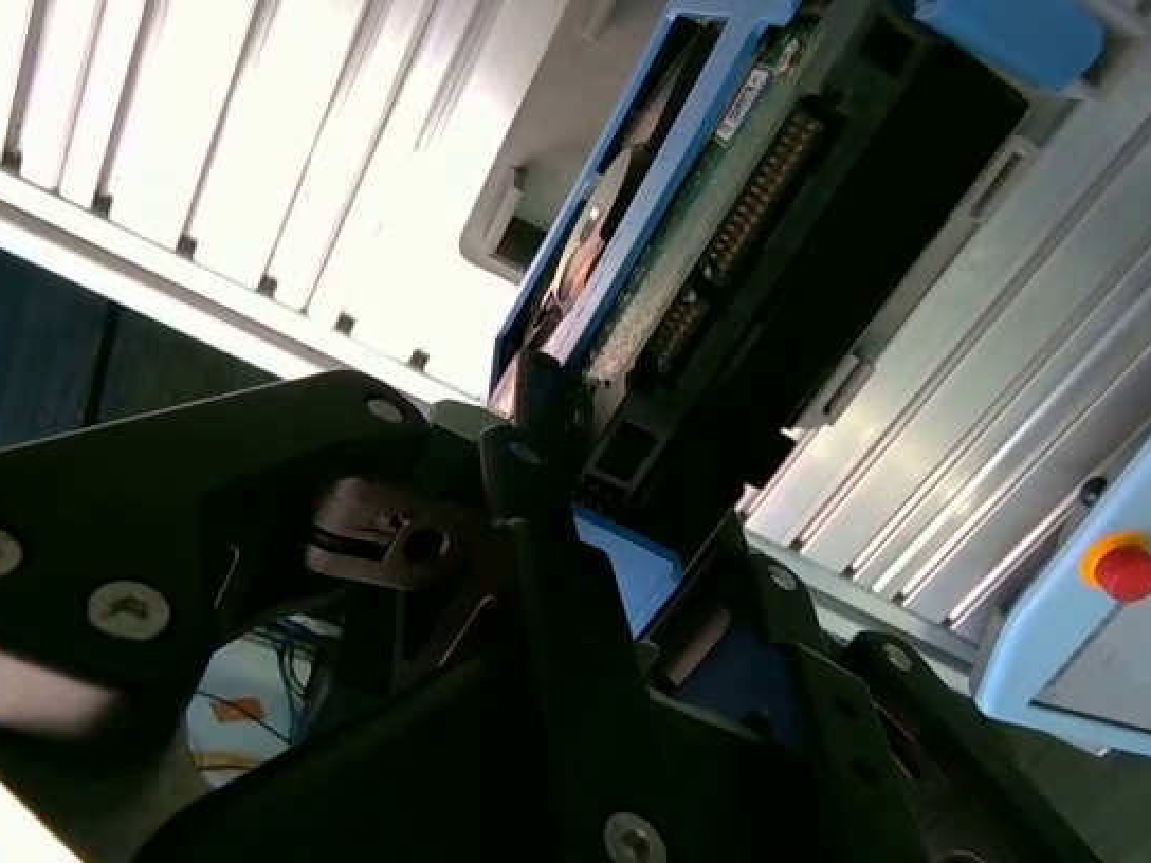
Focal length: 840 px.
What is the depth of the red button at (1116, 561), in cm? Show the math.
True size ≈ 3.6 cm
Opposite edges: (1103, 538), (1139, 600)
Size in the image = √((1139 − 1103)² + (600 − 538)²) = 72 px
Depth = focal length × true size / size in the image = 840 × 3.6 / 72 = 42.0 cm
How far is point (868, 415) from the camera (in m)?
0.441
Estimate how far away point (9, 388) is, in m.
1.325
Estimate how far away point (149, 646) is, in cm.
6.9
